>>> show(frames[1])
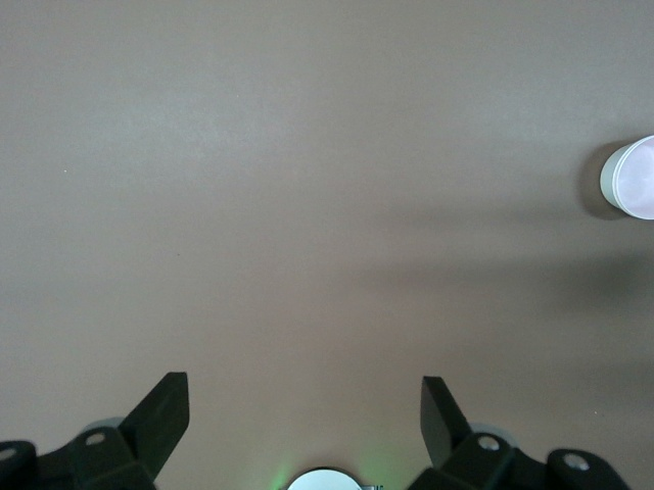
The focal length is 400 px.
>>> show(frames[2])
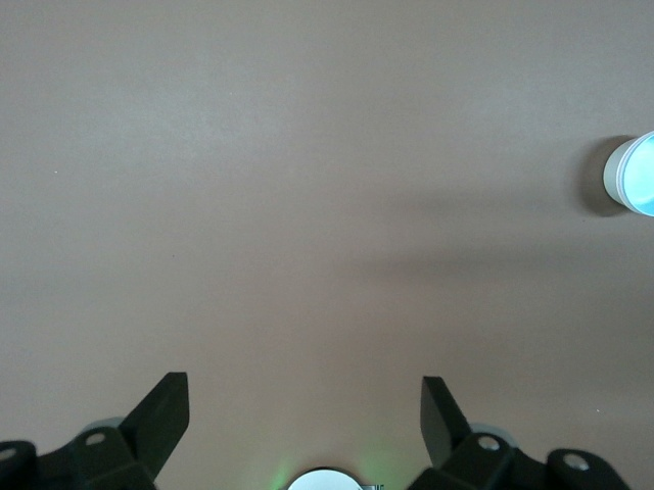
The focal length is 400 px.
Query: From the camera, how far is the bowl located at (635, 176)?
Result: That's 54.4 cm.
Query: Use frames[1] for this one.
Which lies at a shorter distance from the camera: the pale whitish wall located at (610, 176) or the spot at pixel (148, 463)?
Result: The spot at pixel (148, 463), I think.
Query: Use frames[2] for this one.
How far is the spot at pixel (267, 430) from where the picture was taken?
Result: Looks like 66.4 cm.
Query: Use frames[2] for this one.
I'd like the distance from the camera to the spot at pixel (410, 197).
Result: Around 58.9 cm.
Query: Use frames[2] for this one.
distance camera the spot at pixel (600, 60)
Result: Close to 55.3 cm.
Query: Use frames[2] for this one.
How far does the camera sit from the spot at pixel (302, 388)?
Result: I'd estimate 64.9 cm.
